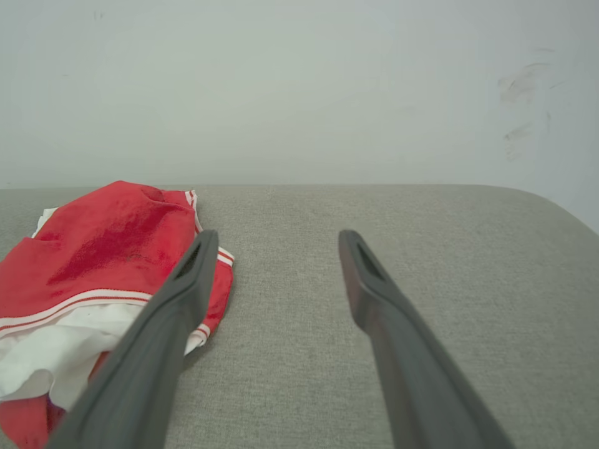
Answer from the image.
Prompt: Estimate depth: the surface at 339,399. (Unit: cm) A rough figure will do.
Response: 20 cm.

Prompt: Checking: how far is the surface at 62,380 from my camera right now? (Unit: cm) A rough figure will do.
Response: 15 cm.

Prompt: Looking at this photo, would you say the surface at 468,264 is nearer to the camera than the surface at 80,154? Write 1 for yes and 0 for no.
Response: 1

